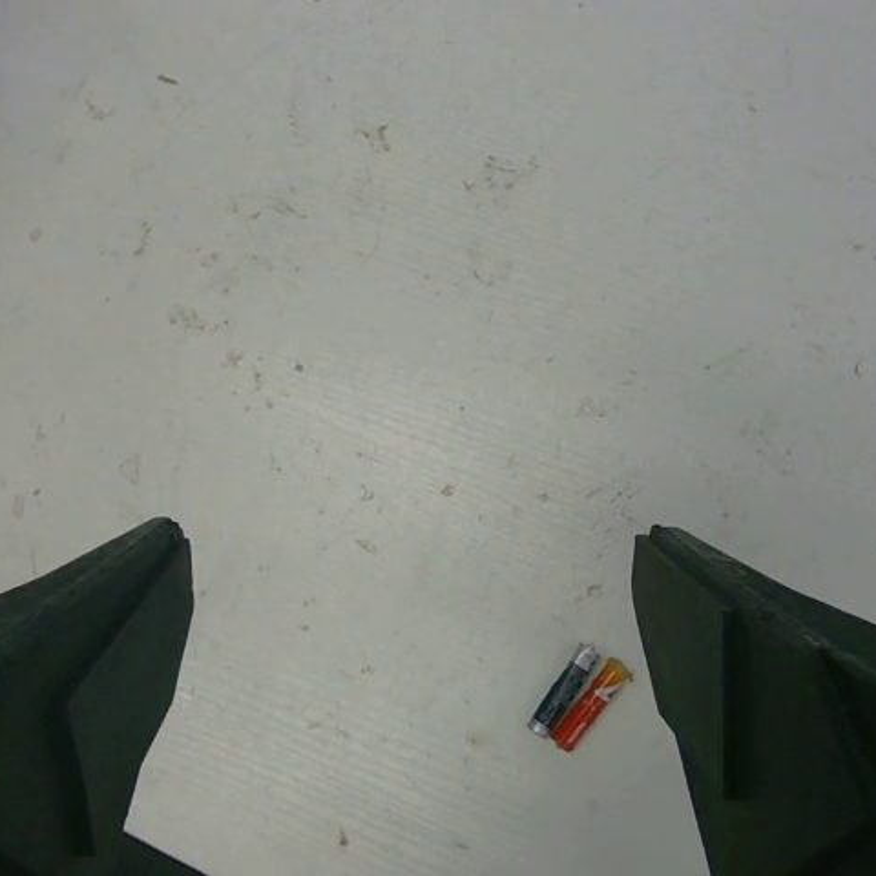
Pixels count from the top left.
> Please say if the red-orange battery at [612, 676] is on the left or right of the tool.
right
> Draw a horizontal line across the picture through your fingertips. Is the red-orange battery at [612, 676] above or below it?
below
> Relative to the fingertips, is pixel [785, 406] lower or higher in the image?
higher
